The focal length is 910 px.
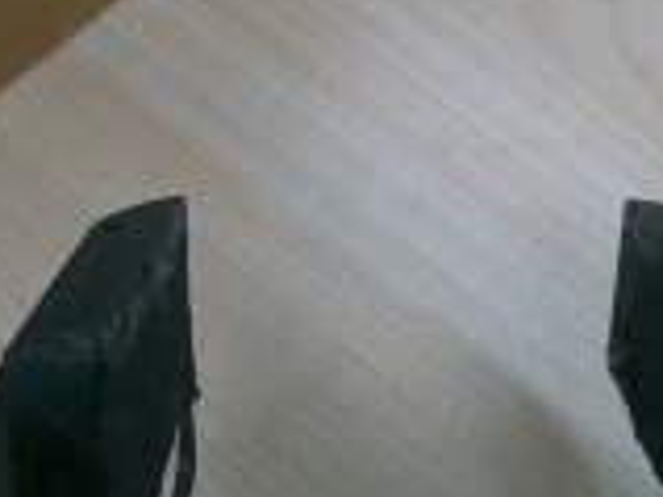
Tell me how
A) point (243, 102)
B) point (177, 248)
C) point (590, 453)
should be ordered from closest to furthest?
point (177, 248)
point (590, 453)
point (243, 102)

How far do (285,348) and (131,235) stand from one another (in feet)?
0.139

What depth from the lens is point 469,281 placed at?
128 millimetres

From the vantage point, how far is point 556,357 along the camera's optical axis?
12.3cm

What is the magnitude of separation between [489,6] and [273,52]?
37mm

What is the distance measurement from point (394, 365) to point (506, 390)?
1.5cm

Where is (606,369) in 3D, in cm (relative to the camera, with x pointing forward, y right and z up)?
(12.2, 3.7, -1.6)

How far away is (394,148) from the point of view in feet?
0.453

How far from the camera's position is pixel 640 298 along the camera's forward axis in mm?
91

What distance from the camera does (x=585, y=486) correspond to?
0.115 metres

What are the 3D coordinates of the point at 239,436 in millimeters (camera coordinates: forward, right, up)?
(119, -12, -24)

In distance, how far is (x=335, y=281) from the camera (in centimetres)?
12.8

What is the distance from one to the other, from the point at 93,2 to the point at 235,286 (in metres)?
0.055

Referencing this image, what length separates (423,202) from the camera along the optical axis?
13.4 centimetres

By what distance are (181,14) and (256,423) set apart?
7.0 cm

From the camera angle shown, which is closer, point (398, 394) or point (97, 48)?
point (398, 394)

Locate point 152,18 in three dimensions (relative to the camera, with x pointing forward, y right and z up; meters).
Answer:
(0.149, -0.030, 0.038)

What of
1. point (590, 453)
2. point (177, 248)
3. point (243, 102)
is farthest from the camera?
point (243, 102)

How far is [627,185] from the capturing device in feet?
0.442

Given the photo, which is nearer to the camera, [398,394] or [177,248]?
[177,248]

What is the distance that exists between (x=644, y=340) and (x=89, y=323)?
53 millimetres

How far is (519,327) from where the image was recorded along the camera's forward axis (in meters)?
0.125

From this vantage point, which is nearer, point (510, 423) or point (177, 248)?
point (177, 248)
